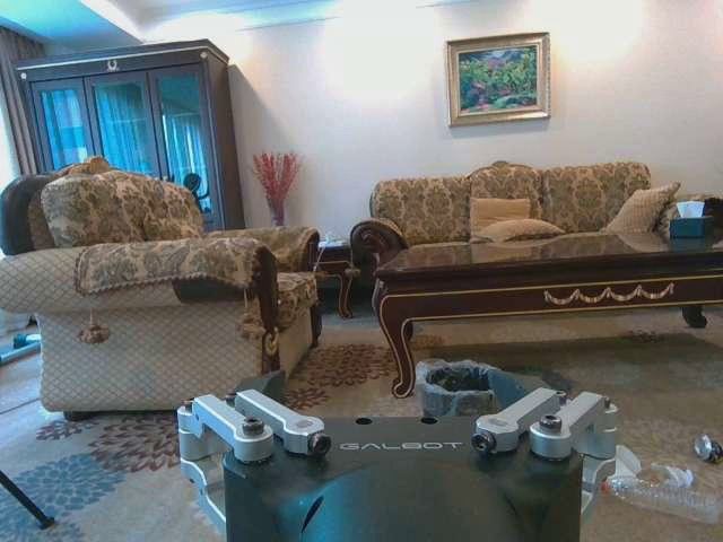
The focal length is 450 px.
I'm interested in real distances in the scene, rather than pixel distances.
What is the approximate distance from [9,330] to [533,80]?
4463 mm

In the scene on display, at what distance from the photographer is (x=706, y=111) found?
134.53 inches

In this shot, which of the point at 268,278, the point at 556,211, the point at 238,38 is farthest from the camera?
the point at 238,38

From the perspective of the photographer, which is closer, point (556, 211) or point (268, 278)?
point (268, 278)

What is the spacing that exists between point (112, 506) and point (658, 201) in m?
3.229

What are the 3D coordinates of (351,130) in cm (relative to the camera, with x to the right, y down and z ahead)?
(-9.8, -121.9, 368.7)

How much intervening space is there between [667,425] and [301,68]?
11.429 ft

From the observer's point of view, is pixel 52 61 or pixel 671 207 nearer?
pixel 671 207

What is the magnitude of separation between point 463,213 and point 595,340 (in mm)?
1461

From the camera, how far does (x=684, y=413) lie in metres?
1.436

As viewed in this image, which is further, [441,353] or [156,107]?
[156,107]

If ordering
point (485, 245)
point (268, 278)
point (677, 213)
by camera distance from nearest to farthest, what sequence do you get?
point (268, 278) → point (485, 245) → point (677, 213)

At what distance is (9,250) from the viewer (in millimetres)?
1563

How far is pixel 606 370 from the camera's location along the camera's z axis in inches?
72.07

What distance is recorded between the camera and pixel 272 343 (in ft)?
5.433

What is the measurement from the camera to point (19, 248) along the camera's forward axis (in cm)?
157.4

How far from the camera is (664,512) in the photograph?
99.9 centimetres

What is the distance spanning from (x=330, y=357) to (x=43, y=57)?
3.721 metres

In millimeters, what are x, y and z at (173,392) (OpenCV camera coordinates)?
(-699, 423, 1626)

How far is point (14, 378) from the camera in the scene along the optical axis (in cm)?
230.1

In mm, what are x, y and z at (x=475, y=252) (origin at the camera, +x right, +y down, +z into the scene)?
(503, -112, 2011)

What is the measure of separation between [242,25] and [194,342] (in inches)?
122.90

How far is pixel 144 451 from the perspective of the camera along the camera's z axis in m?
1.459
